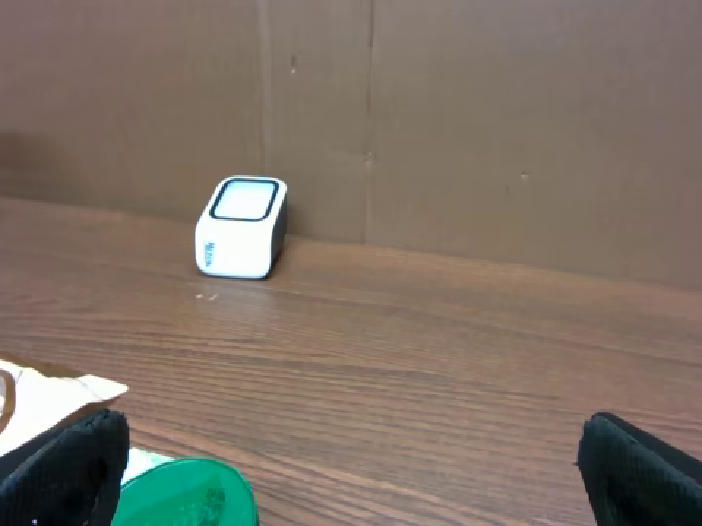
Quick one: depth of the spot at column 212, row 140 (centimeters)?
It's roughly 66.8 cm from the lens.
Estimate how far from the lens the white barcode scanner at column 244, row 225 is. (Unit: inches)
Depth: 21.1 in.
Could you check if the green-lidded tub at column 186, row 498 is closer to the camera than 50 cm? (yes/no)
Yes
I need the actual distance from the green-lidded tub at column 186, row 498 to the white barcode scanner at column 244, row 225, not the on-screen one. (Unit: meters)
Looks like 0.371 m.
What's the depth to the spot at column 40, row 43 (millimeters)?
It's 694 mm away.
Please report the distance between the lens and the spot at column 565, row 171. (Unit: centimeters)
I'd estimate 54.1 cm.
